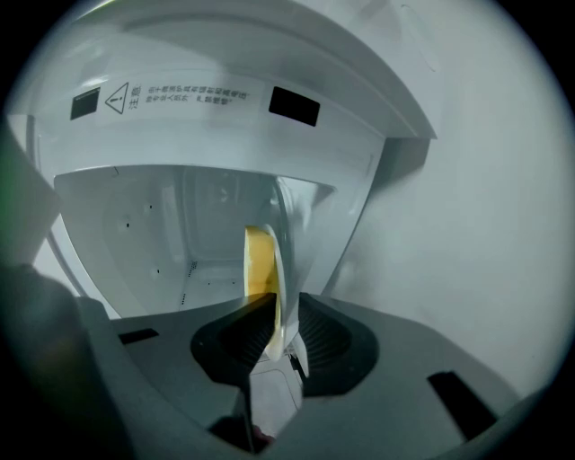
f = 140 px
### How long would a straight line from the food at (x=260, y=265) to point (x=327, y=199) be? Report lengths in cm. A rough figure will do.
The segment joining the food at (x=260, y=265) and point (x=327, y=199) has a length of 8 cm.

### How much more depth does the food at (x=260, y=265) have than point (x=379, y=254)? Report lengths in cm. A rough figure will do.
The depth of the food at (x=260, y=265) exceeds that of point (x=379, y=254) by 2 cm.

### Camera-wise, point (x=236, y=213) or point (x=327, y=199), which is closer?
From the camera's viewpoint, the closer of point (x=236, y=213) and point (x=327, y=199) is point (x=327, y=199).

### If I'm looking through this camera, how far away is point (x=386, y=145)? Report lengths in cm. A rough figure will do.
From where the picture was taken, point (x=386, y=145) is about 8 cm away.

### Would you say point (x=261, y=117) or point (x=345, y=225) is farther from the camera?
Of point (x=261, y=117) and point (x=345, y=225), the camera is farther from point (x=345, y=225).

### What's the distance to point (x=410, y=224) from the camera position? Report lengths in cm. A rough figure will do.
From the viewpoint of this photo, point (x=410, y=224) is 7 cm away.

